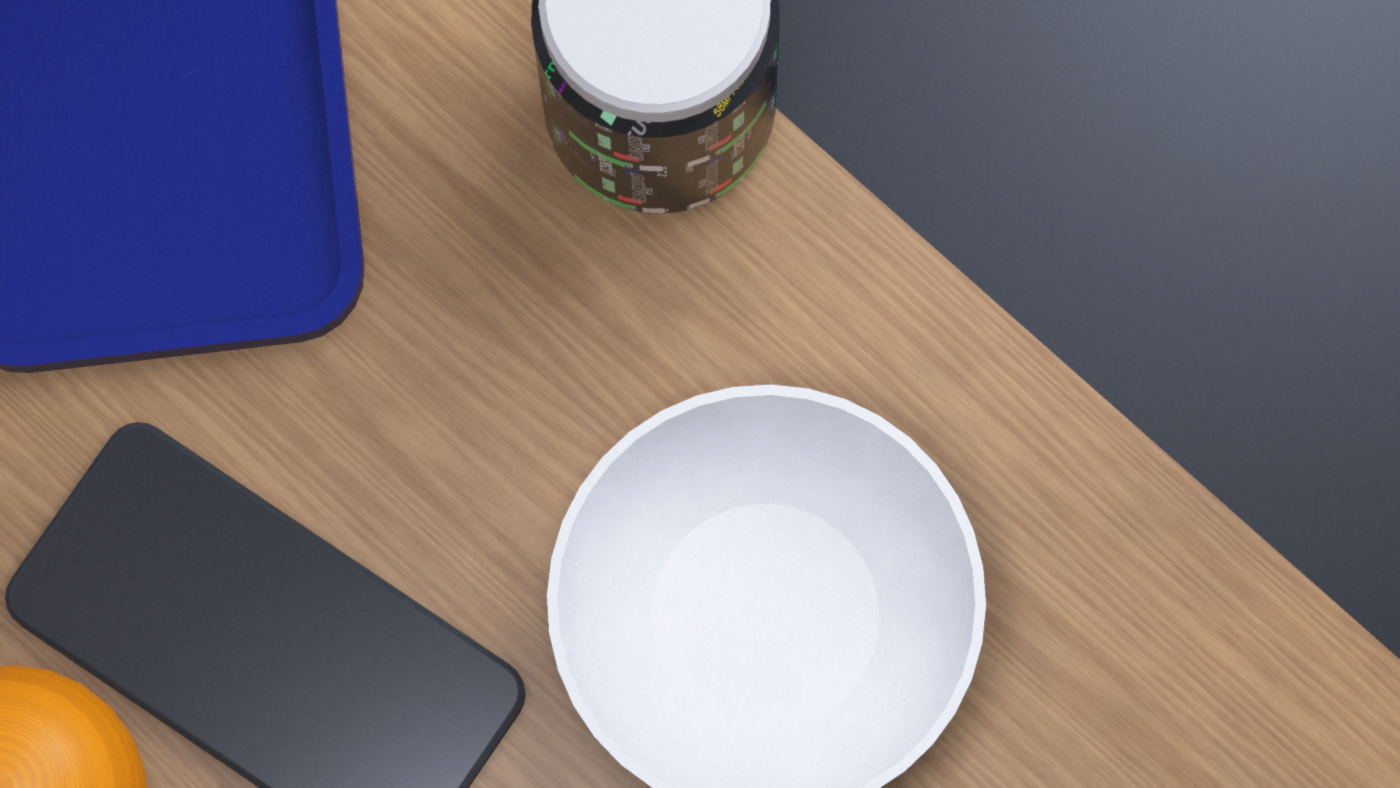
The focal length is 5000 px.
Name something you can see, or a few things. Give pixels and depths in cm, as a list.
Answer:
- phone (256, 630): 146.7 cm

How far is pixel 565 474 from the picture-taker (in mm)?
1483

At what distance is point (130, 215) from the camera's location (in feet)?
4.906

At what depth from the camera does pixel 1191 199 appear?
1.499 meters

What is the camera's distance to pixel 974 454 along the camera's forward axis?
1.484 m

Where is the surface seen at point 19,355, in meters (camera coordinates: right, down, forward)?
(-0.201, -0.011, 1.479)

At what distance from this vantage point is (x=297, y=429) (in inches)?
58.52

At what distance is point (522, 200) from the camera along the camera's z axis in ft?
4.917

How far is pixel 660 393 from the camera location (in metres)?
1.488

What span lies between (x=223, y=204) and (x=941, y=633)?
251mm

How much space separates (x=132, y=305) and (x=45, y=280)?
27 mm

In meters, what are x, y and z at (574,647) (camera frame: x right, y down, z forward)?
(-0.036, 0.073, 1.444)

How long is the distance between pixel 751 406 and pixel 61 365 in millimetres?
207

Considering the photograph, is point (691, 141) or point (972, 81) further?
point (972, 81)

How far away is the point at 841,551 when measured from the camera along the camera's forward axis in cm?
147.5

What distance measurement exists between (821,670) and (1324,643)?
0.487ft
